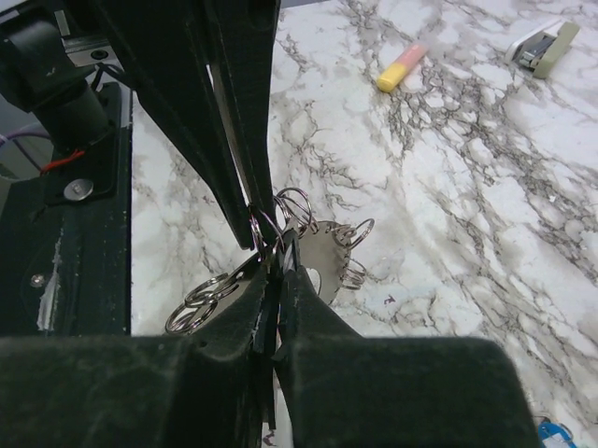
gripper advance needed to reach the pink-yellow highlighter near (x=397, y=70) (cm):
35
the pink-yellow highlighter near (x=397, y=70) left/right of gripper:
right
